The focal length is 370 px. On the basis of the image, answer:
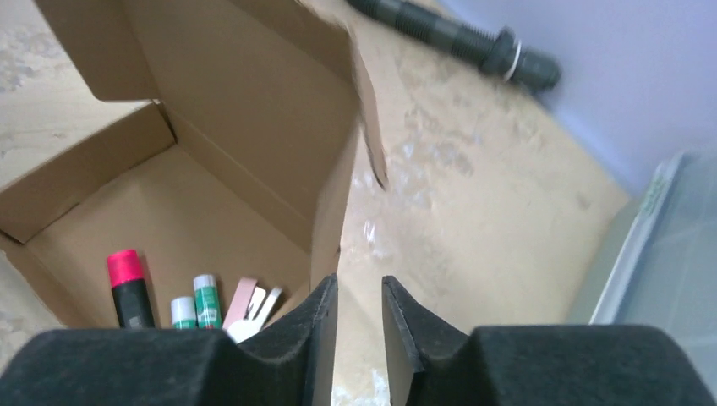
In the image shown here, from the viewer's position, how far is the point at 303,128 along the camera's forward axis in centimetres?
22.6

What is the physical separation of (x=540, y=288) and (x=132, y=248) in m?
0.433

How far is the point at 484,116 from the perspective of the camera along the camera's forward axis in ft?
1.738

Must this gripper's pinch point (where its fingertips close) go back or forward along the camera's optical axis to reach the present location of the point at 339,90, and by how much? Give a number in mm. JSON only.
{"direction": "forward", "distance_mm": 33}

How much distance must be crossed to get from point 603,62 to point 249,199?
49.6 cm

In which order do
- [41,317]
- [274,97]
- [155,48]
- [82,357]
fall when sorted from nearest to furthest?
[82,357]
[274,97]
[155,48]
[41,317]

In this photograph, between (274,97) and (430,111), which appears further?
(430,111)

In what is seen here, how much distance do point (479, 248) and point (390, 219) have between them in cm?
10.8

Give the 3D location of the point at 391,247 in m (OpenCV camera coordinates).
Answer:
(0.028, 0.043, 0.407)

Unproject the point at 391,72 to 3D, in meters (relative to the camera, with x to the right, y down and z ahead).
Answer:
(0.040, -0.204, 0.550)

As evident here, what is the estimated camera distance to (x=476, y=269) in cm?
40.7

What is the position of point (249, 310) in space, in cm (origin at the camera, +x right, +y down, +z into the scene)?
(-10.5, 9.3, 33.2)

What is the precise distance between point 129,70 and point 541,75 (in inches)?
20.33

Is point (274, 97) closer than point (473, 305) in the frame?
Yes

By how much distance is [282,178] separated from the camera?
0.971ft

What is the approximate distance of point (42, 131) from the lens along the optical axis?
0.420m

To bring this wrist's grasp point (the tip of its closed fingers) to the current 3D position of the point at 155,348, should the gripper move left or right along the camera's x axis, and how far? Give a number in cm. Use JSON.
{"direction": "left", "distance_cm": 1.7}

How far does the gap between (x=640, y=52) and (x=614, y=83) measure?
47mm

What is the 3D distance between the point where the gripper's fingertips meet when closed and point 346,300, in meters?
0.233

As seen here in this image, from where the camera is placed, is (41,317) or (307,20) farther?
(41,317)

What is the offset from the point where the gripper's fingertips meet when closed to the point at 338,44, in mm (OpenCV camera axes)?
(-9, -95, 7)

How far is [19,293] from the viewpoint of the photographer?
0.333 metres

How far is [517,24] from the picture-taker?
58.0 cm

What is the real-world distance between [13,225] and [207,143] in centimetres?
19.0

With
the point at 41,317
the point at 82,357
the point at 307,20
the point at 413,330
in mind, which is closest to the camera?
the point at 82,357

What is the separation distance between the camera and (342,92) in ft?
0.593

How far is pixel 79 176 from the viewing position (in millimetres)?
358
